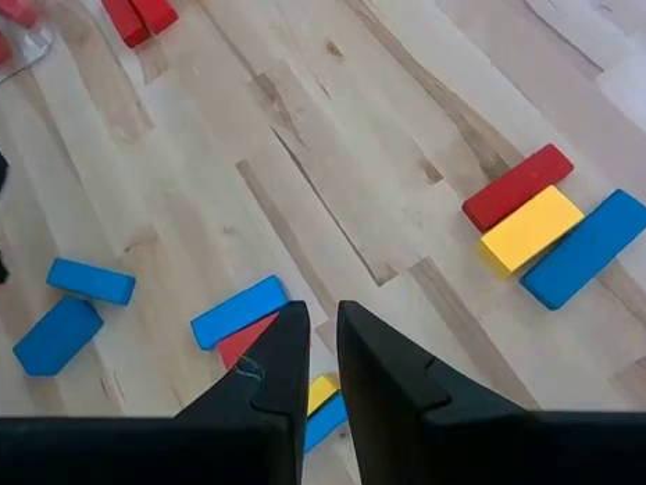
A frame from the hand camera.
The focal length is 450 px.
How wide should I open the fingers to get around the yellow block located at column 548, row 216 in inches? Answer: 1.1
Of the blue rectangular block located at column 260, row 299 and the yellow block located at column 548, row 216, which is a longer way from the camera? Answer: blue rectangular block
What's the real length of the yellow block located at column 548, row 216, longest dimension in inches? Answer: 2.5
